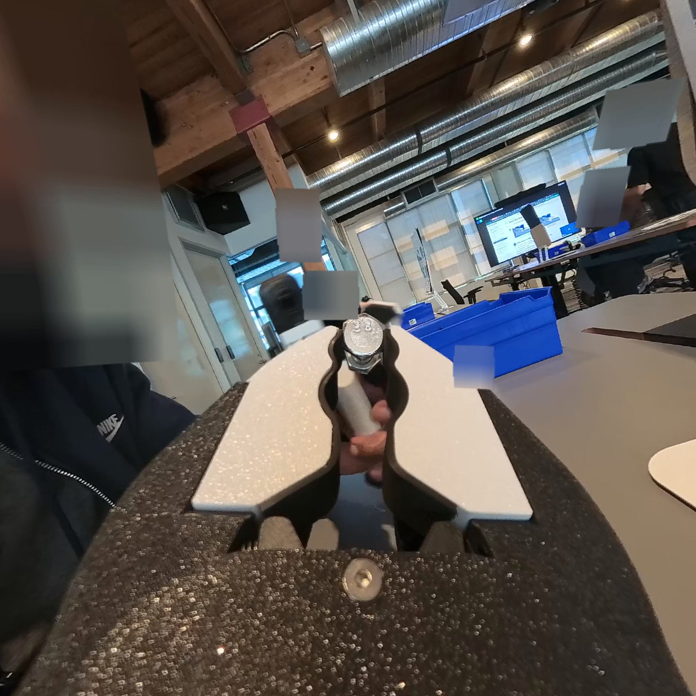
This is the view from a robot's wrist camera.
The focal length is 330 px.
Input: Looking at this photo, what's the depth of the hex nut at x=362, y=363? In cm, please.
Output: That's 14.0 cm.
Input: Looking at this photo, what's the depth of the silver bolt at x=362, y=335? In cm, please.
Output: That's 13.1 cm.
Input: Looking at this photo, what's the depth of the dark jacket at x=54, y=466? In cm, please.
Output: That's 31.1 cm.
